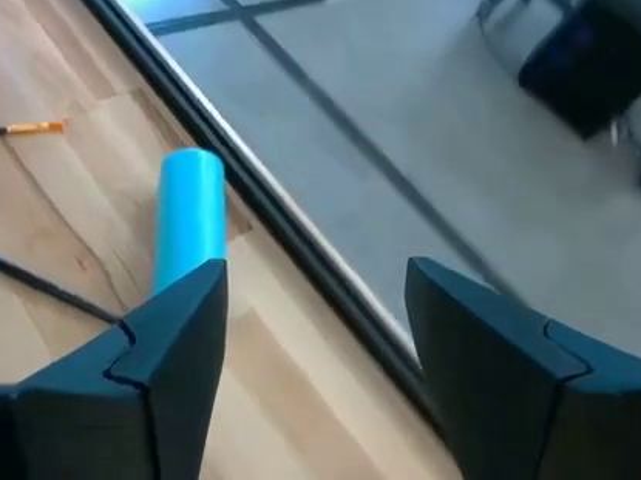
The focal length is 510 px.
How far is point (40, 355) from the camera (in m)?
0.308
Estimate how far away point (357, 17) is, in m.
2.293
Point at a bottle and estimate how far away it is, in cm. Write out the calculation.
Position in the image: (189, 218)
Edges: (155, 220), (228, 222)
Size in the image = sqrt((228 - 155)**2 + (222 - 220)**2) = 73 px
Real size ~ 5.1 cm
Distance = focal length * real size / size in the image = 510 * 5.1 / 73 = 35.6 cm
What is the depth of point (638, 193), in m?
2.211
